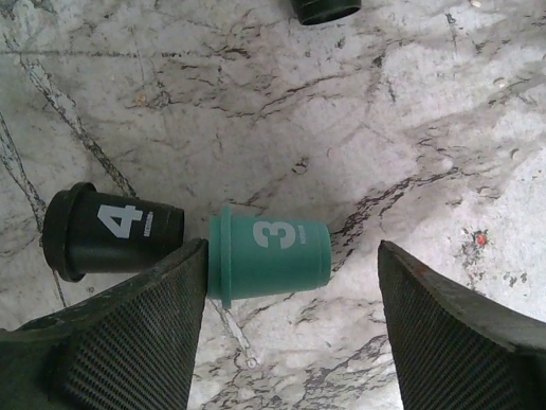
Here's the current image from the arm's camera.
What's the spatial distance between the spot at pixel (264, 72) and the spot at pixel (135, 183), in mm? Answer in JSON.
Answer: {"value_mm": 69}
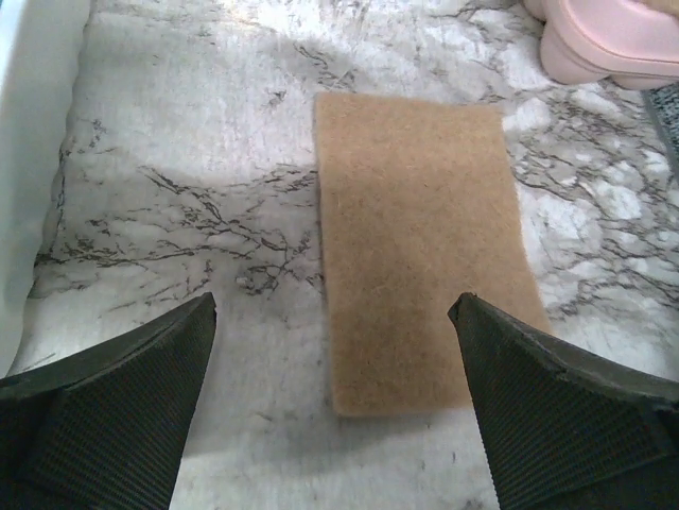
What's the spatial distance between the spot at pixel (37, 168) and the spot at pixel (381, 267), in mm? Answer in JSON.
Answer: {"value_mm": 132}
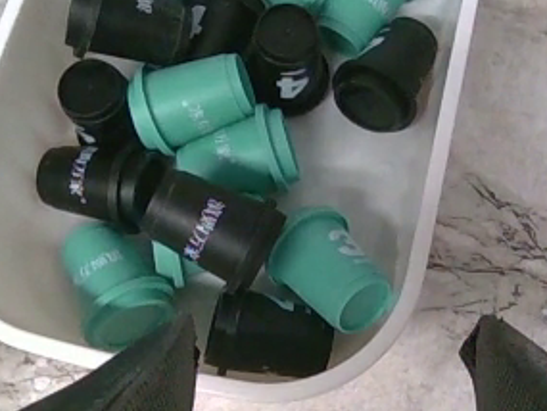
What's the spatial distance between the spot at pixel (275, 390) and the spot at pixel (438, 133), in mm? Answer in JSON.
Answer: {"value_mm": 97}
